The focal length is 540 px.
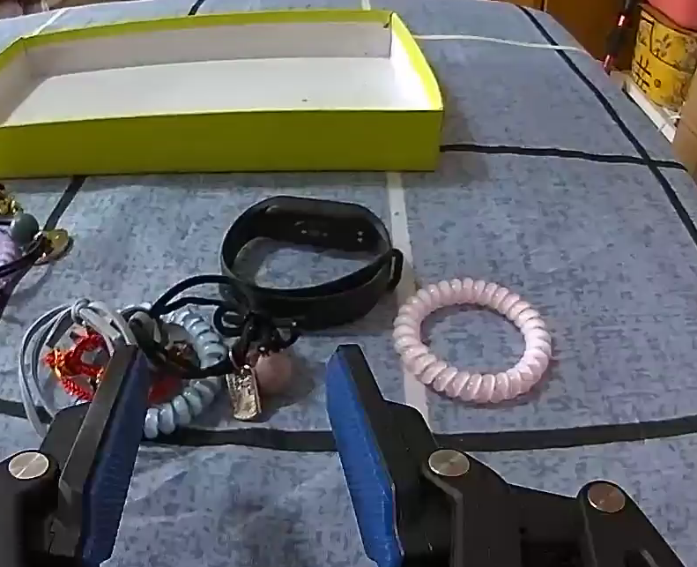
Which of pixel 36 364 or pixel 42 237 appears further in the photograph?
pixel 42 237

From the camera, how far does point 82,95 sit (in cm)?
30.7

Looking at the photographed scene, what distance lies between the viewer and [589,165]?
0.885 ft

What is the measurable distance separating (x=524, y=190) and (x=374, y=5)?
0.917ft

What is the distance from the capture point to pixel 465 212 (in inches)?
9.28

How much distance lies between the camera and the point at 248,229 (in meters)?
0.209

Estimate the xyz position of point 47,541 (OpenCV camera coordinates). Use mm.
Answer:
(-39, 38, 61)

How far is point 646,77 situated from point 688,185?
0.905 metres

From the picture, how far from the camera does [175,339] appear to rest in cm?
16.9

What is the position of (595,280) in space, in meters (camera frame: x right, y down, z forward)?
(0.103, 0.001, 0.208)

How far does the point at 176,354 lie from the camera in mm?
162

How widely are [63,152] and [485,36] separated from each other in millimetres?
328

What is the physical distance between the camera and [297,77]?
0.326 m

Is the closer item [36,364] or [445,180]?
[36,364]

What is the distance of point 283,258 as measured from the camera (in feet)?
0.692

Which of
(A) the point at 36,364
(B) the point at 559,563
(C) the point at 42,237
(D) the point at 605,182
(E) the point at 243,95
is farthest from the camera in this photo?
(E) the point at 243,95

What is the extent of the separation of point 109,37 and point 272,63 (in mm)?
121

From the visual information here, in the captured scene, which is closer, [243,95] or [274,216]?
[274,216]

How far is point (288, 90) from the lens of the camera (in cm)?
30.9

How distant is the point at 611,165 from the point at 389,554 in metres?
0.261

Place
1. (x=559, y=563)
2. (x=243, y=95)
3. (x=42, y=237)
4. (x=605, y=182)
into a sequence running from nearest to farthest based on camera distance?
(x=559, y=563) < (x=42, y=237) < (x=605, y=182) < (x=243, y=95)

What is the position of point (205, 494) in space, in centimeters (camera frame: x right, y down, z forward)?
(-3.7, 5.9, 13.9)

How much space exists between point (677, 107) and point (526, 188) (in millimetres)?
962
